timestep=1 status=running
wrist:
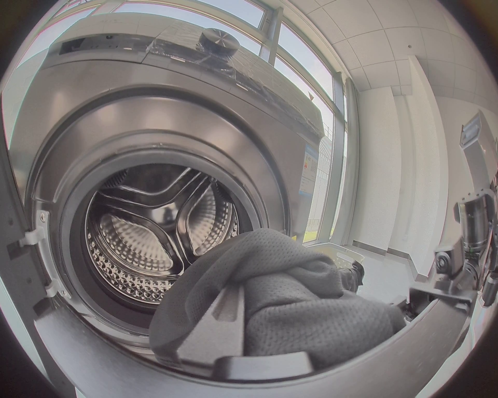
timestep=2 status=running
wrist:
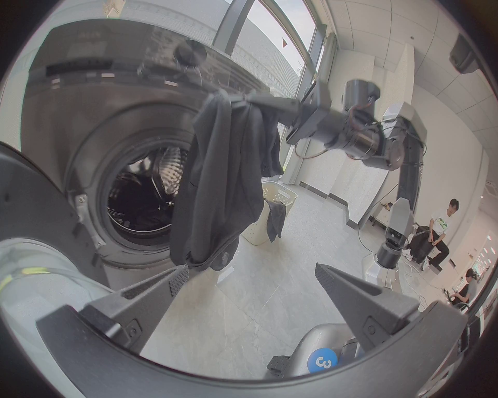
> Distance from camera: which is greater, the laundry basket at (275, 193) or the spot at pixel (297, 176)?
The spot at pixel (297, 176).
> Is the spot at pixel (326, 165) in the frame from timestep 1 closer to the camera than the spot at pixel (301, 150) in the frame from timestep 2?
Yes.
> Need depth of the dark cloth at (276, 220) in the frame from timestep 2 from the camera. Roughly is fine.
0.72 meters.
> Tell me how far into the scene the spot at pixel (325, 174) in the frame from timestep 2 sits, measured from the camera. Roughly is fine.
2.17 meters.
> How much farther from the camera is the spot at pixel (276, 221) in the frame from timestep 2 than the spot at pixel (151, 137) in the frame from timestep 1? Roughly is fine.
0.60 meters.
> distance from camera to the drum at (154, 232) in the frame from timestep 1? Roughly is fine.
0.37 meters.
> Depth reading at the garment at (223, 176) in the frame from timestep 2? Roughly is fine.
0.14 meters.
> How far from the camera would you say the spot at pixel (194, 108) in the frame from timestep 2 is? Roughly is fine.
0.23 meters.
